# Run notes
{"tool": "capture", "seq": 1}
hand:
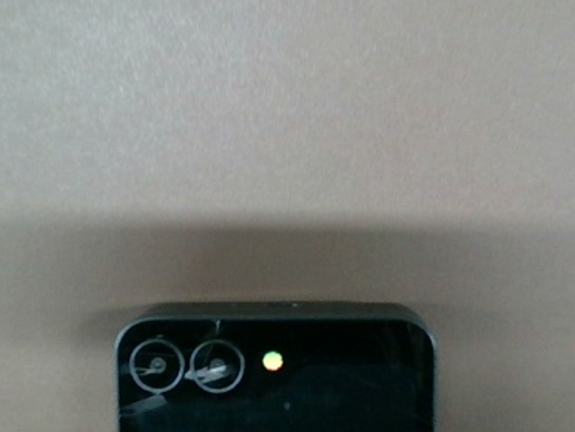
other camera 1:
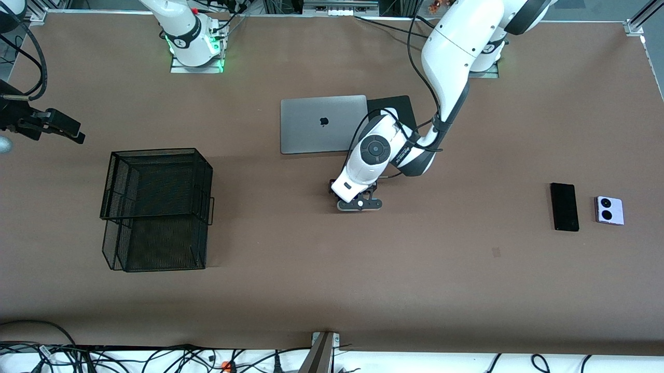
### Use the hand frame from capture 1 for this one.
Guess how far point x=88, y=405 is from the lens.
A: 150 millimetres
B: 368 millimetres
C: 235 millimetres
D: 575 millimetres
A

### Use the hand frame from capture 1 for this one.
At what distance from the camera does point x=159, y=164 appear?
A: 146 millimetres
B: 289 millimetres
A

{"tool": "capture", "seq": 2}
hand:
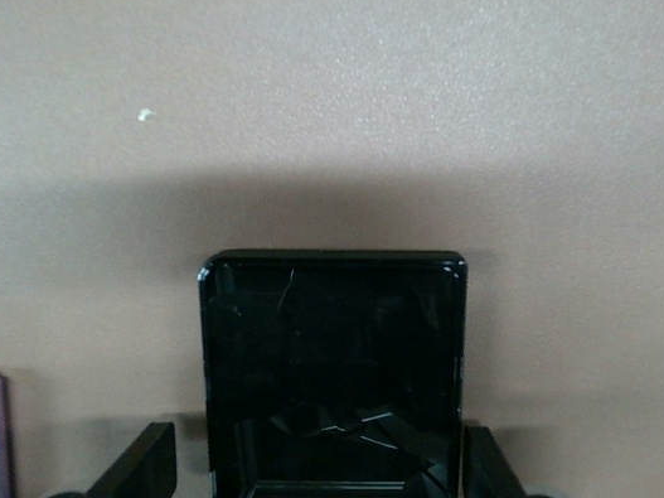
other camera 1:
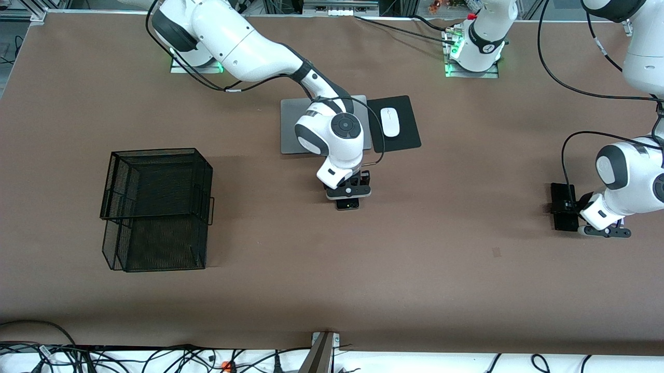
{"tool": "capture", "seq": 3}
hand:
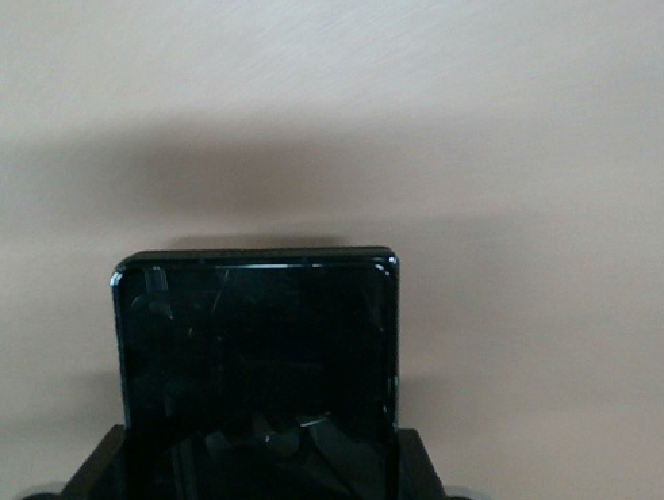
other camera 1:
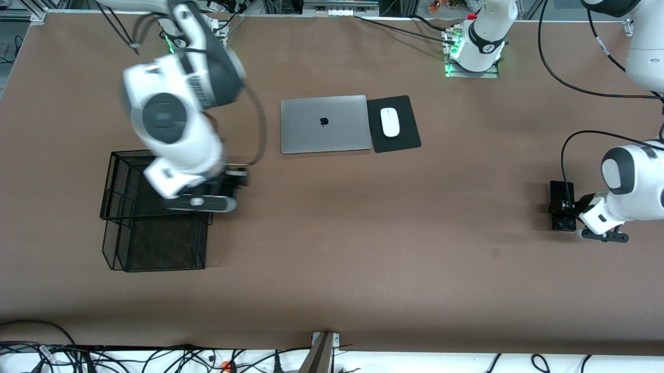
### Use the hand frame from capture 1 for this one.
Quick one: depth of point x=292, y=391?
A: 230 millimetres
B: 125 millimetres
B

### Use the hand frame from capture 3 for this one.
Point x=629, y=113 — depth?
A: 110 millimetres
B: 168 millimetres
B

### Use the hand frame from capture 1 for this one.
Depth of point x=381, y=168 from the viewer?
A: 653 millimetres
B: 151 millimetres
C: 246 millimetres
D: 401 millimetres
B

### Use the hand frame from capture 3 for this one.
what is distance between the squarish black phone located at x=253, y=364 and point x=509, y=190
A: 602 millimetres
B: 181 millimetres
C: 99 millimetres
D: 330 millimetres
C

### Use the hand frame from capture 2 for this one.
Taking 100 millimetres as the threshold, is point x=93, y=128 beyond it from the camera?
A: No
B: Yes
B

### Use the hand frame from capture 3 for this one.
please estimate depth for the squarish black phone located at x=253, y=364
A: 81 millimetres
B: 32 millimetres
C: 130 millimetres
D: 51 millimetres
C

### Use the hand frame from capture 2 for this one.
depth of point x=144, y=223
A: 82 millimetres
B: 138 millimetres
B

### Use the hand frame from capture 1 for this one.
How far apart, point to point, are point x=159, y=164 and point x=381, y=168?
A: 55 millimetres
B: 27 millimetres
A

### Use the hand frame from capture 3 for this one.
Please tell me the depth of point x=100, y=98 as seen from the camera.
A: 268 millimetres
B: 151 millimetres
B

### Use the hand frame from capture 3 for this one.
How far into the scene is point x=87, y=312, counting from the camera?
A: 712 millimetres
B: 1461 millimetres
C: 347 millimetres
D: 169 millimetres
D

